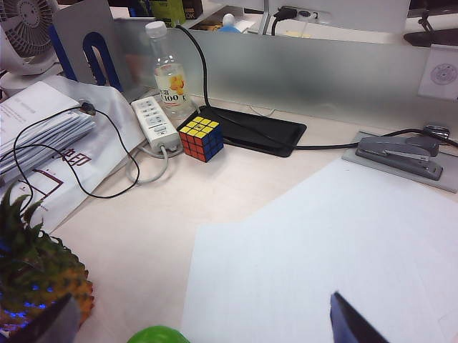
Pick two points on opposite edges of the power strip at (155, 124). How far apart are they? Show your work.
Real size ≈ 5.6 cm
Endpoints: (143, 130), (168, 119)
Size in pixels = √((168 − 143)² + (130 − 119)²) = 27 px
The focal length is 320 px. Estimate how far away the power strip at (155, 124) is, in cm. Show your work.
Depth = focal length × real size / size in pixels = 320 × 5.6 / 27 = 66.4 cm
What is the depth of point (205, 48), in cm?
71.8
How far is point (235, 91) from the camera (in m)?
0.765
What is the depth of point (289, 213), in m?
0.511
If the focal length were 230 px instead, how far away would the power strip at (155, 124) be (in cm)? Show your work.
Depth = focal length × real size / size in pixels = 230 × 5.6 / 27 = 47.7 cm
